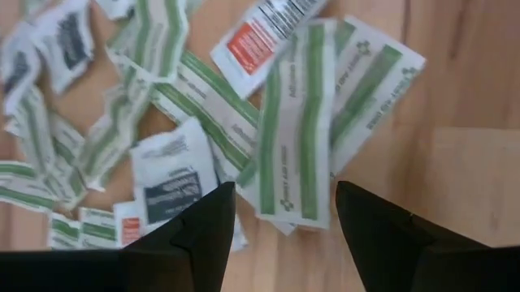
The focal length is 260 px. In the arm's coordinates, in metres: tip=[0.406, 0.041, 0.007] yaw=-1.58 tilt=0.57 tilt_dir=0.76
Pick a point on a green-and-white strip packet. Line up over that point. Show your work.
Green-and-white strip packet: at (296, 122)
Going straight down, the gripper lands at: (295, 188)
Gap right in the image ≈ 0.001 m
Gap up in the image ≈ 0.030 m
Image right, in the arm's axes = (cos(yaw), sin(yaw)) = (cos(-1.58), sin(-1.58)) = (-0.009, -1.000)
Image up, in the arm's axes = (-sin(yaw), cos(yaw)) = (1.000, -0.009)
Move = gap right * image right + gap up * image up = 0.001 * (-0.009, -1.000) + 0.030 * (1.000, -0.009) = (0.030, -0.001) m
Goal = tip + move = (0.406, 0.041) + (0.030, -0.001) = (0.436, 0.040) m
Distance to move = sqrt(0.030^2 + (-0.001)^2) = 0.030 m
Already lined up (within 0.02 m)? 0.030 >= 0.02, so no
